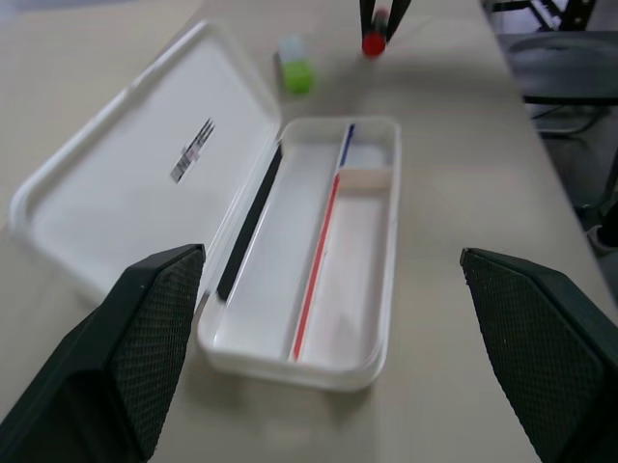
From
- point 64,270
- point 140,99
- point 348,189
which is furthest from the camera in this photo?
point 348,189

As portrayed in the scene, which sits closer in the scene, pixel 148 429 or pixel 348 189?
pixel 148 429

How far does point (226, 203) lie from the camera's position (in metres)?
0.206

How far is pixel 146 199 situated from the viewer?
0.525 ft

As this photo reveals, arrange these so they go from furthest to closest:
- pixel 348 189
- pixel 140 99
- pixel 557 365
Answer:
pixel 348 189, pixel 140 99, pixel 557 365

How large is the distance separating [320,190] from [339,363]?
0.386 feet

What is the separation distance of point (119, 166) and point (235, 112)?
9.7cm

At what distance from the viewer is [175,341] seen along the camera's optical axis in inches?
3.14

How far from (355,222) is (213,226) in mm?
83

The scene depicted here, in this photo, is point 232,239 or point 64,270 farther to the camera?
point 232,239

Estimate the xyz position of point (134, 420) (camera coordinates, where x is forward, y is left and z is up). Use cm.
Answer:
(6.3, 2.9, -3.1)

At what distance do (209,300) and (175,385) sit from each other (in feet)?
0.317

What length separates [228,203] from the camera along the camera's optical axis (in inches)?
8.19

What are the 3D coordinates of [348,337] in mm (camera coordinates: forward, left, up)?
(178, -18, -49)

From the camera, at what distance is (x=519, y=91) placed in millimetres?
311

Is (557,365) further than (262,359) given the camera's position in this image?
No

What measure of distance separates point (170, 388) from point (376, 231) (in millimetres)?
161

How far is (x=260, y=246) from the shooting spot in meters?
0.219

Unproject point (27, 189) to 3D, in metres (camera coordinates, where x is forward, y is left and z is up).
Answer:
(0.118, 0.088, 0.014)

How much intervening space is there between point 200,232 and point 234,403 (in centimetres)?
7.9

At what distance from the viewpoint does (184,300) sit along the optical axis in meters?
0.087

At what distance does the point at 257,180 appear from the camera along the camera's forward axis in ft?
0.755

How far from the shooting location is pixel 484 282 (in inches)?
3.58
